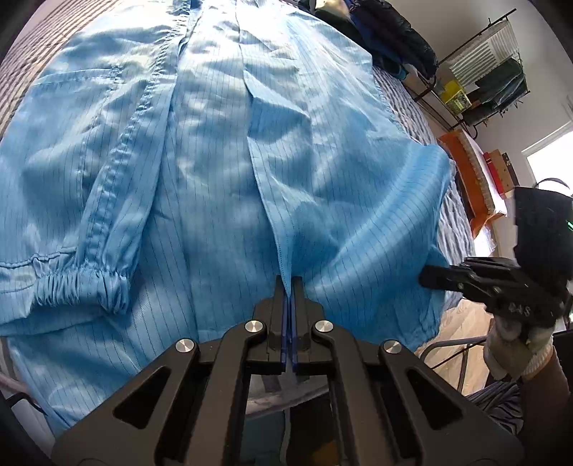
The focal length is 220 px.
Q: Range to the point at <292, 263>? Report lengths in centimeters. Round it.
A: 13 cm
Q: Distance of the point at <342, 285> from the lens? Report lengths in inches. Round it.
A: 5 in
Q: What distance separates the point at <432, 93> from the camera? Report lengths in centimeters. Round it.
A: 151 cm
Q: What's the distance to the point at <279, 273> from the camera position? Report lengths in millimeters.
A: 141 mm
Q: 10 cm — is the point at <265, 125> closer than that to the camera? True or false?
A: false
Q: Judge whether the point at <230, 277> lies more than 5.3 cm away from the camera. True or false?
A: true
